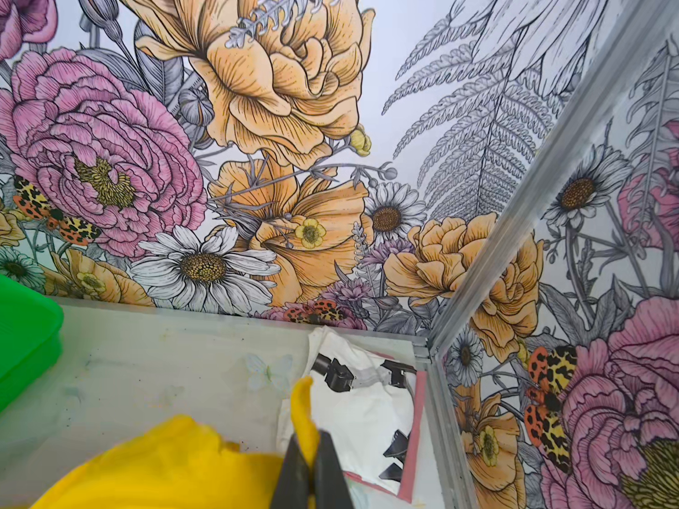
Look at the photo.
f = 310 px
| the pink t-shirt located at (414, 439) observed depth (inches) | 21.5 |
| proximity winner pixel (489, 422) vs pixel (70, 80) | pixel (70, 80) |
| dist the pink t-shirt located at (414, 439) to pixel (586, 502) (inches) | 9.2 |
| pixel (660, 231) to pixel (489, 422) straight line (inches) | 15.2 |
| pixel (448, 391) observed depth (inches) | 28.6 |
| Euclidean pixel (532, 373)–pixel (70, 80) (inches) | 31.6 |
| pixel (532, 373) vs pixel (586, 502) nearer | pixel (586, 502) |
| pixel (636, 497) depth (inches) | 13.3 |
